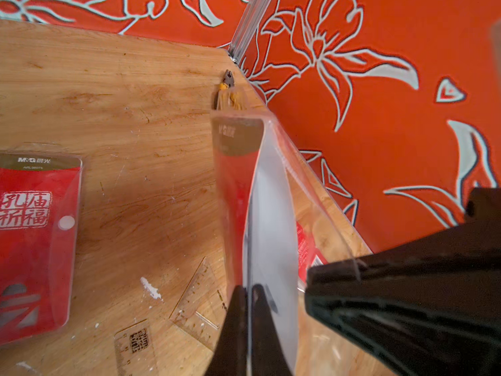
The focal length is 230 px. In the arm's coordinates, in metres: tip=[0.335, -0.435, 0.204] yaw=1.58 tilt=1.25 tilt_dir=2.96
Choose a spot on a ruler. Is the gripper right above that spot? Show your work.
Ruler: pixel (131, 340)
Going straight down, the gripper lands at: (155, 346)
Gap right in the image ≈ -0.023 m
Gap up in the image ≈ 0.003 m
Image right, in the arm's axes = (cos(yaw), sin(yaw)) = (cos(1.58), sin(1.58)) = (-0.009, 1.000)
Image up, in the arm's axes = (-sin(yaw), cos(yaw)) = (-1.000, -0.009)
Move = gap right × image right + gap up × image up = -0.023 × (-0.009, 1.000) + 0.003 × (-1.000, -0.009) = (-0.003, -0.023) m
Goal = tip + move = (0.335, -0.435) + (-0.003, -0.023) = (0.332, -0.458) m
Length of the move = √((-0.003)² + (-0.023)²) = 0.023 m
Lined up (within 0.02 m)? 0.023 ≥ 0.02, so no
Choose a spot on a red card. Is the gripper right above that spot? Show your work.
Red card: pixel (4, 301)
Going straight down, the gripper lands at: (155, 346)
Gap right in the image ≈ -0.124 m
Gap up in the image ≈ 0.020 m
Image right, in the arm's axes = (cos(yaw), sin(yaw)) = (cos(1.58), sin(1.58)) = (-0.009, 1.000)
Image up, in the arm's axes = (-sin(yaw), cos(yaw)) = (-1.000, -0.009)
Move = gap right × image right + gap up × image up = -0.124 × (-0.009, 1.000) + 0.020 × (-1.000, -0.009) = (-0.019, -0.124) m
Goal = tip + move = (0.335, -0.435) + (-0.019, -0.124) = (0.316, -0.559) m
Length of the move = √((-0.019)² + (-0.124)²) = 0.125 m
Lined up (within 0.02 m)? 0.125 ≥ 0.02, so no
